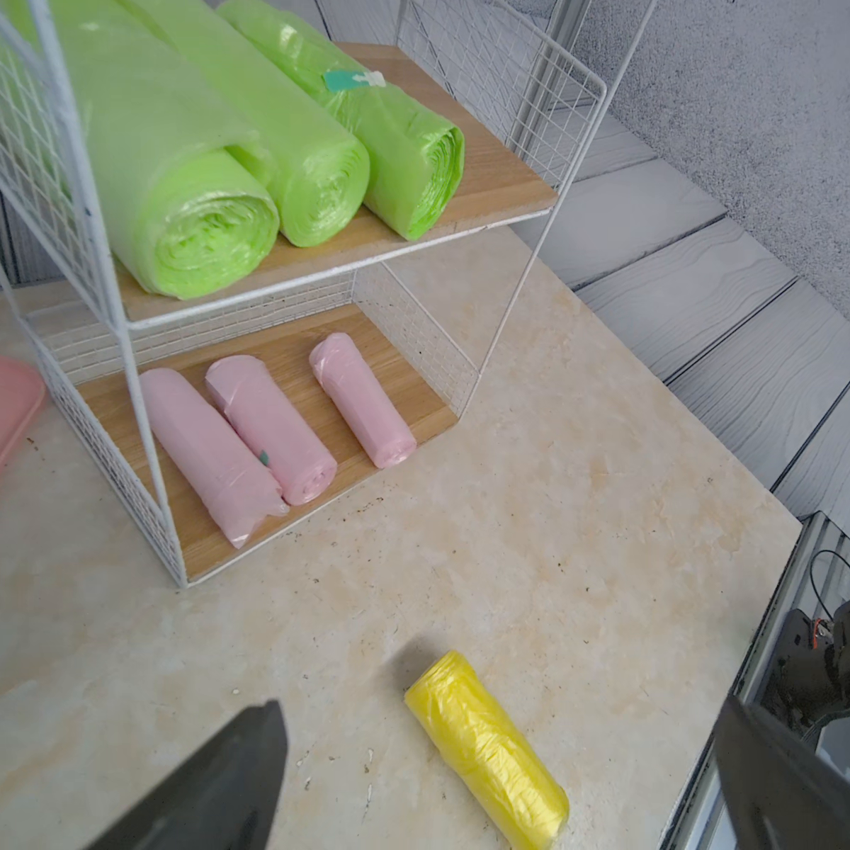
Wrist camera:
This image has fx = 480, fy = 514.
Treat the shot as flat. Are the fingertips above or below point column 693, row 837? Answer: above
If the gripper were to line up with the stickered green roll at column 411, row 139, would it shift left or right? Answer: left
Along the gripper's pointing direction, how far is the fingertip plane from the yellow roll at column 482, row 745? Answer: 0.145 metres
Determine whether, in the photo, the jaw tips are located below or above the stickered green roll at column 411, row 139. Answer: below
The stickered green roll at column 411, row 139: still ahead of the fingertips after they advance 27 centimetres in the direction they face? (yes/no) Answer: no
